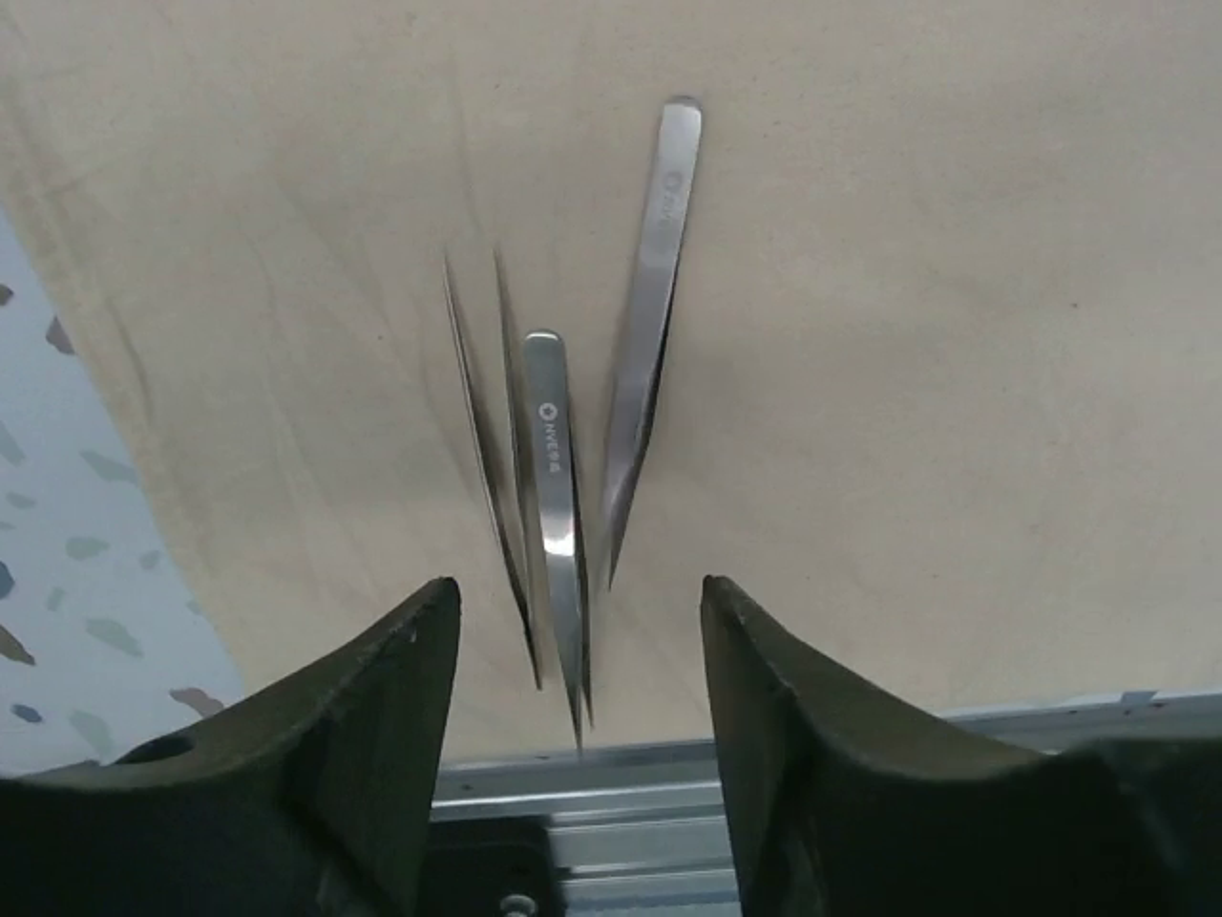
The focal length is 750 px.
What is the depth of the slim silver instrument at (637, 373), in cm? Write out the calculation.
Real span ≈ 12.4 cm
Edges: (605, 569), (684, 98)
Span in the image = √((684 - 605)² + (569 - 98)²) = 478 px
Distance = focal length × real span / span in the image = 750 × 12.4 / 478 = 19.5 cm
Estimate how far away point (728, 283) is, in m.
0.18
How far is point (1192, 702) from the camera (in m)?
0.24
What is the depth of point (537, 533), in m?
0.21
